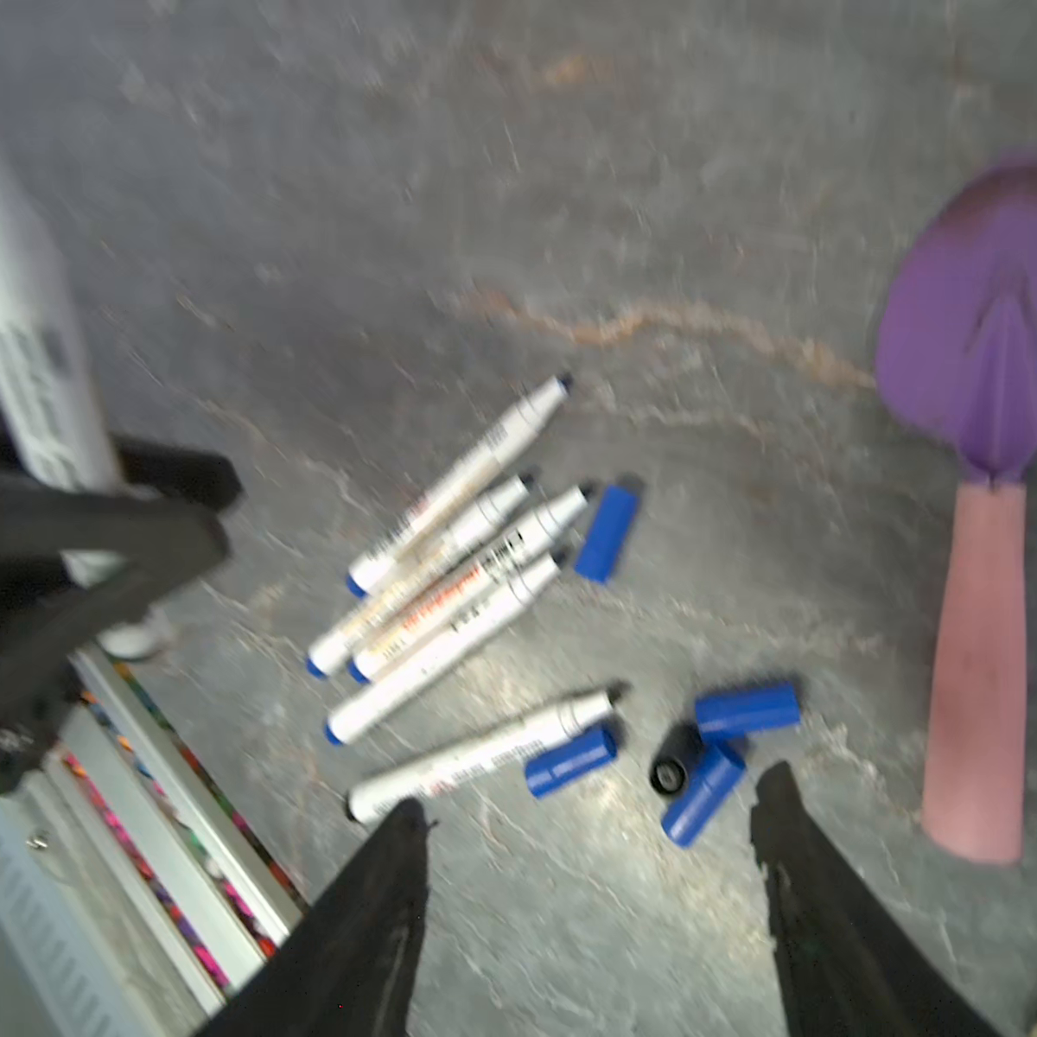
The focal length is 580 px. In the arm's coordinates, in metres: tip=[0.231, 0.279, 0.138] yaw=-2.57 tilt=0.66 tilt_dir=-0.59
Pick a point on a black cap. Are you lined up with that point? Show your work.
Black cap: pixel (672, 767)
Going straight down, the gripper lands at: (690, 689)
Offset right in the picture ≈ -0.005 m
Offset up in the picture ≈ -0.022 m
Picture right, in the arm's axes = (cos(yaw), sin(yaw)) = (cos(-2.57), sin(-2.57)) = (-0.841, -0.541)
Picture up, in the arm's axes = (-sin(yaw), cos(yaw)) = (0.541, -0.841)
Move = offset right × picture right + offset up × picture up = -0.005 × (-0.841, -0.541) + (-0.022) × (0.541, -0.841) = (-0.008, 0.021) m
New position = tip + move = (0.231, 0.279) + (-0.008, 0.021) = (0.223, 0.300) m
Distance to move = √((-0.008)² + 0.021²) = 0.022 m
Lined up (within 0.02 m)? 0.022 ≥ 0.02, so no
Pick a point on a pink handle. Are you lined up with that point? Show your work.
Pink handle: pixel (980, 675)
Going straight down, the gripper lands at: (690, 689)
Offset right in the picture ≈ 0.085 m
Offset up in the picture ≈ 0.012 m
Picture right, in the arm's axes = (cos(yaw), sin(yaw)) = (cos(-2.57), sin(-2.57)) = (-0.841, -0.541)
Picture up, in the arm's axes = (-sin(yaw), cos(yaw)) = (0.541, -0.841)
Move = offset right × picture right + offset up × picture up = 0.085 × (-0.841, -0.541) + 0.012 × (0.541, -0.841) = (-0.065, -0.056) m
New position = tip + move = (0.231, 0.279) + (-0.065, -0.056) = (0.166, 0.223) m
Distance to move = √((-0.065)² + (-0.056)²) = 0.086 m
Lined up (within 0.02 m)? 0.086 ≥ 0.02, so no
